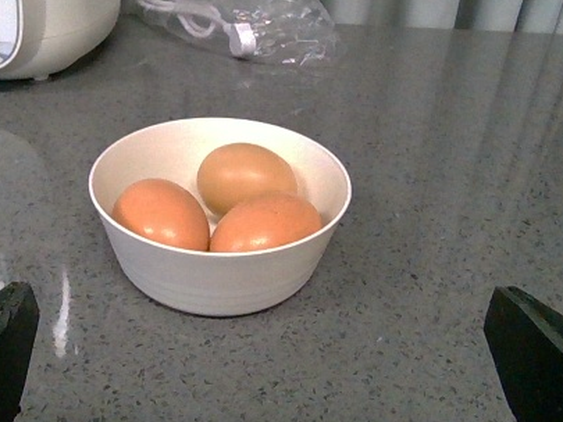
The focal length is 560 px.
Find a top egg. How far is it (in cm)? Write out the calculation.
Pixel: (238, 172)
Edges: (198, 187), (285, 162)
Size in pixels = √((285 − 198)² + (187 − 162)²) = 91 px
Real size ≈ 4.6 cm
Depth = focal length × real size / size in pixels = 560 × 4.6 / 91 = 28.3 cm
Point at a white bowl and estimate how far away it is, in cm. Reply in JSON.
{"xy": [203, 283], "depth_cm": 21.8}
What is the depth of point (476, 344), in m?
0.23
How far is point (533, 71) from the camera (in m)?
0.53
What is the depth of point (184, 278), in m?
0.22
